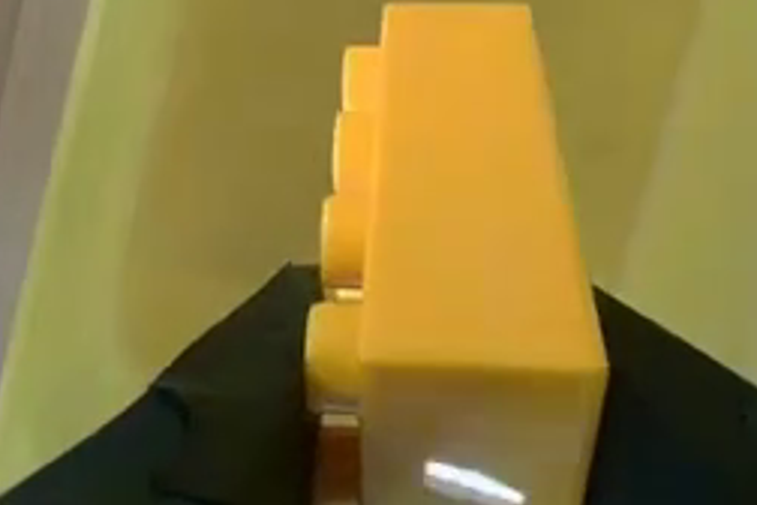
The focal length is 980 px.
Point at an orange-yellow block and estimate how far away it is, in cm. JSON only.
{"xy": [464, 260], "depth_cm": 8.6}
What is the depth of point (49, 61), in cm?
20.1
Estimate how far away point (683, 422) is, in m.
0.070
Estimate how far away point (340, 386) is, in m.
0.080
